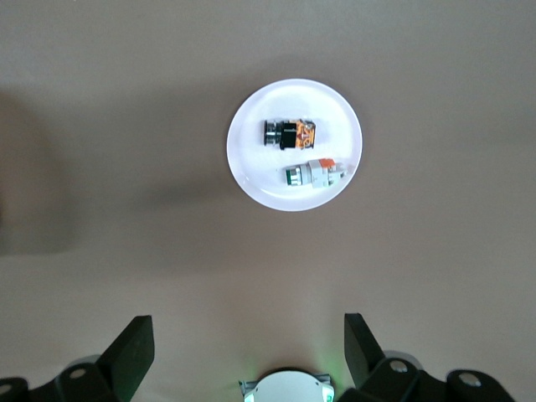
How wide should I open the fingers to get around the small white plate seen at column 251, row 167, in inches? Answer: Somewhere near 7.3 in.
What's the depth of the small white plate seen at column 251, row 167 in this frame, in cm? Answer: About 46.9 cm from the camera.
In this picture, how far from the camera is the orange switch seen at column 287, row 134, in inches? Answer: Maybe 16.8 in.
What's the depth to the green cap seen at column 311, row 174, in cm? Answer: Close to 44.2 cm.
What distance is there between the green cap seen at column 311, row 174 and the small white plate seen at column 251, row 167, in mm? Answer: Somewhere around 89 mm.
